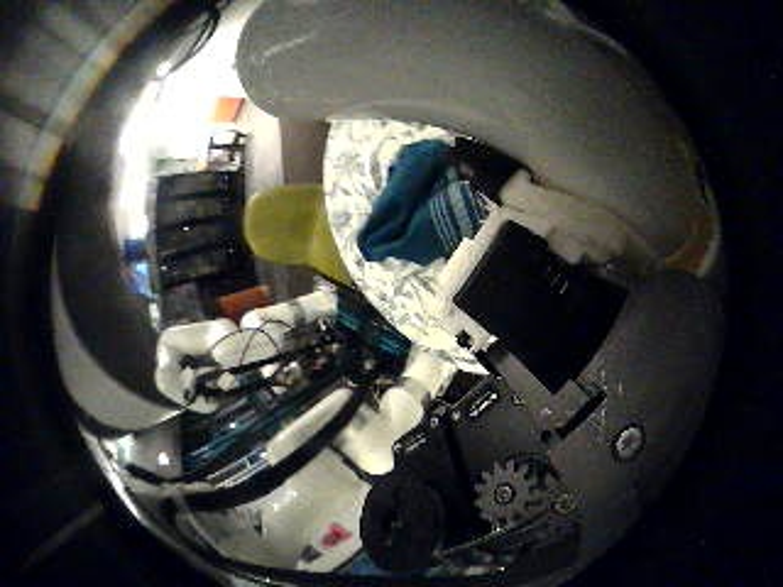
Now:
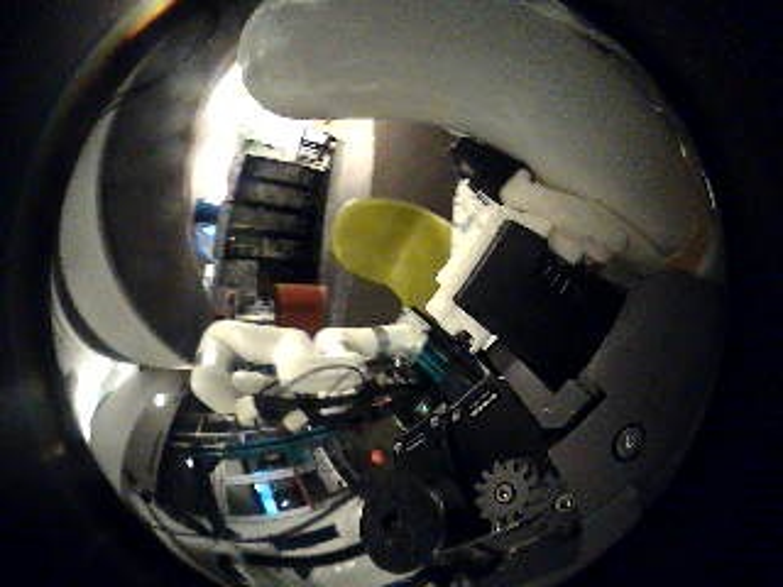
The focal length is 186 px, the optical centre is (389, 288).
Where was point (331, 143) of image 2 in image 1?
[240, 139]
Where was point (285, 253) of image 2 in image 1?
[218, 265]
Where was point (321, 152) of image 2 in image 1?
[232, 152]
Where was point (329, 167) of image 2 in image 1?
[241, 165]
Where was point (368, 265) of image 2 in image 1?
[285, 251]
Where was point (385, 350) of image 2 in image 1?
[304, 316]
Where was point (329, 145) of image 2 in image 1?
[238, 142]
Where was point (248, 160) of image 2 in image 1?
[161, 182]
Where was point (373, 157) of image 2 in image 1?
[279, 144]
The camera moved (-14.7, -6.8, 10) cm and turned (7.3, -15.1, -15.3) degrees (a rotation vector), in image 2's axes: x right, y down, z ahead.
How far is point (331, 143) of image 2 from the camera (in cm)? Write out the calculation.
Same point in image 1: (240, 139)
Lens distortion: too large to triangulate
Estimated depth: about 346.8 cm
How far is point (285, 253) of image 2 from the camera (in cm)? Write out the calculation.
Same point in image 1: (218, 265)
Lens distortion: too large to triangulate
Estimated depth: about 329.1 cm
